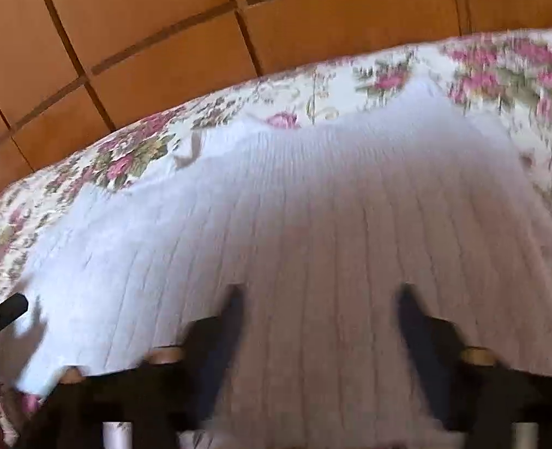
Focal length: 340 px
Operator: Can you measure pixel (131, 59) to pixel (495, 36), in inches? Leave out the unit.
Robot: 26.5
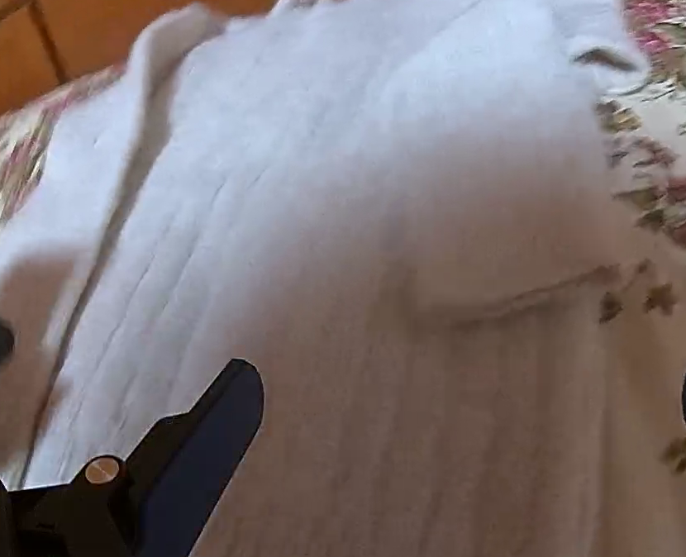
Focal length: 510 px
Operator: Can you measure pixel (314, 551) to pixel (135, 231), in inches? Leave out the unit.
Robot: 7.5
